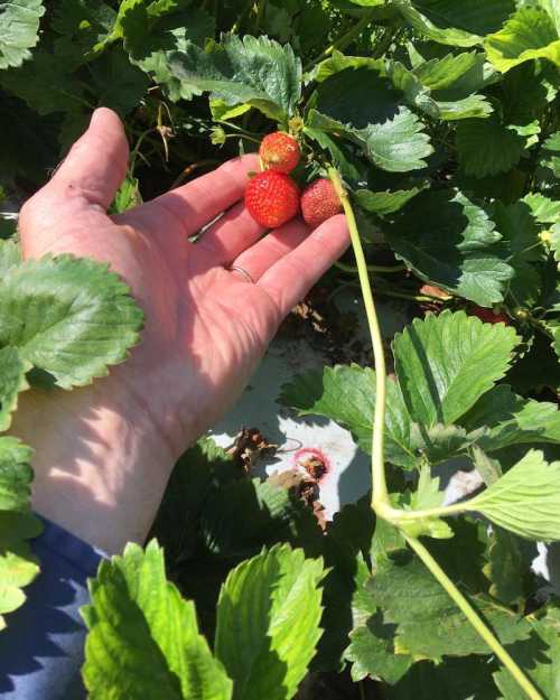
The red strawberry at <272, 198> is roughly 1.2 in across.
The red strawberry at <272, 198> and the pale green stem at <379, 350> are 5.1 in apart.
Between the pale green stem at <379, 350> and the red strawberry at <272, 198>, the one more in the foreground is the pale green stem.
